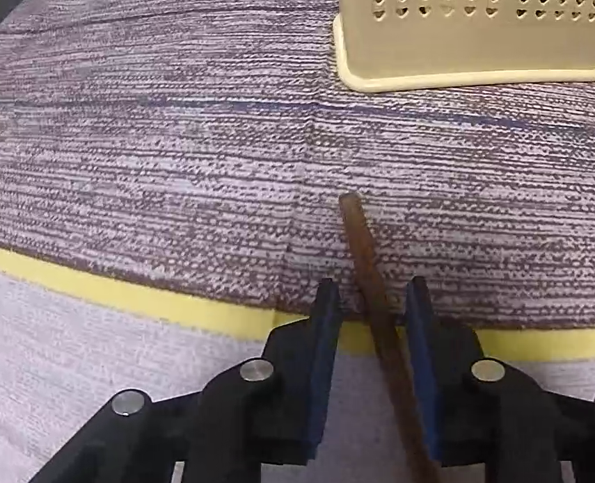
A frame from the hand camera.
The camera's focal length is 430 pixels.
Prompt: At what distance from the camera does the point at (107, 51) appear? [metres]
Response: 0.220 m.

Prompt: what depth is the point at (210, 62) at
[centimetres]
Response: 19.7 cm.

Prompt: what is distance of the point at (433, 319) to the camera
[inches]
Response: 3.9 in.

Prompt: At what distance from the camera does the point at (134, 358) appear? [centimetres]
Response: 13.6 cm.

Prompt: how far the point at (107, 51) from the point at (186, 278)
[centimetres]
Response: 16.3 cm.

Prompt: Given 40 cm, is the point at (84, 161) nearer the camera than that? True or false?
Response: True.

